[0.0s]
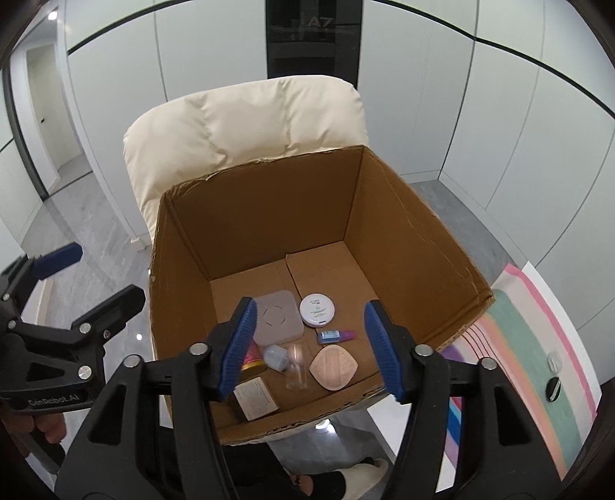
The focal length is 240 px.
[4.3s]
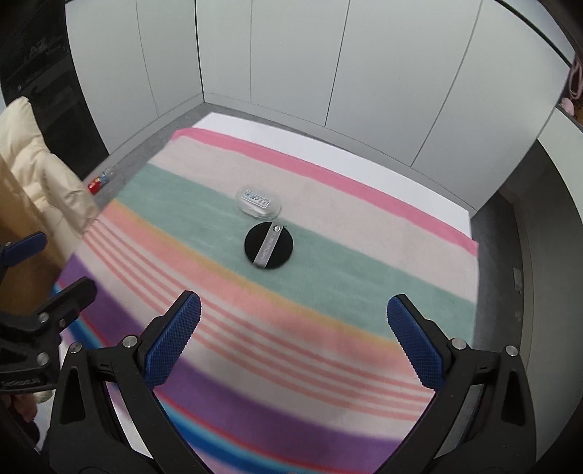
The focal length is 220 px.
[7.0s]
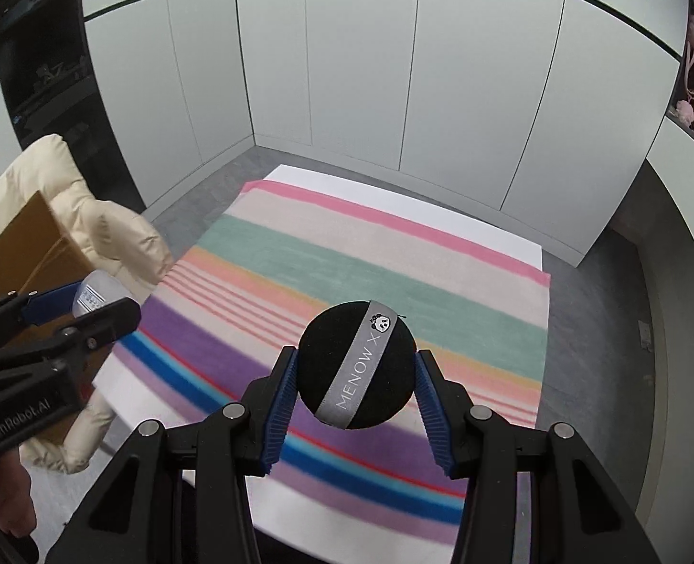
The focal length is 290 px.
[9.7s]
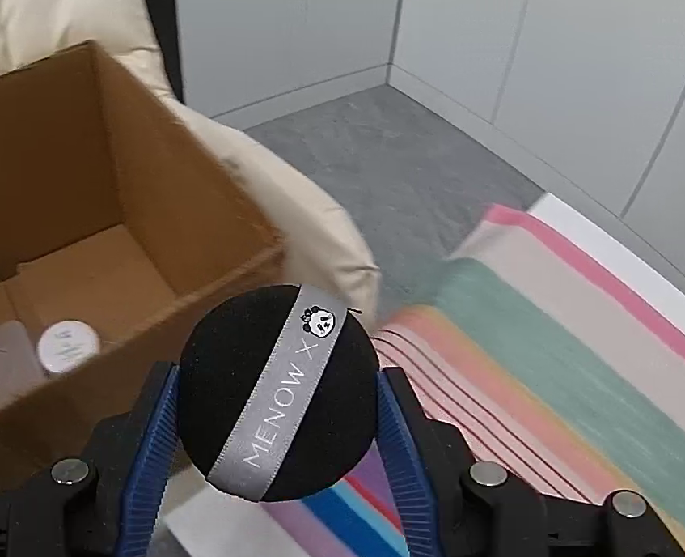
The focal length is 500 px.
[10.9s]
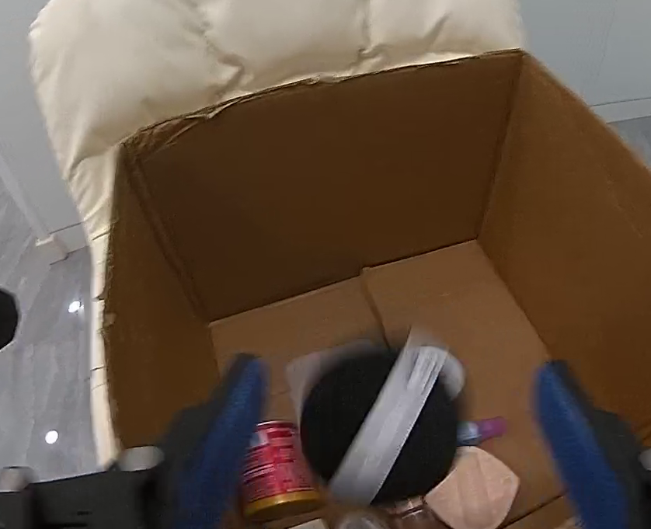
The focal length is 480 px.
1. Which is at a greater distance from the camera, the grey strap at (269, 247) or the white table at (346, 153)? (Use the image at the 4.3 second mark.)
white table
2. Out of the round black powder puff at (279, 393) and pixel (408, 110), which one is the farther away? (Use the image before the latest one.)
pixel (408, 110)
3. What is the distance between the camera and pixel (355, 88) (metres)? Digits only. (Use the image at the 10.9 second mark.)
0.296
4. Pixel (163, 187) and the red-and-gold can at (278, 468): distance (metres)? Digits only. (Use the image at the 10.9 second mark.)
0.199
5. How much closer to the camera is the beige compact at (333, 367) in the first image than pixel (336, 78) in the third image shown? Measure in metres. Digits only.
0.695
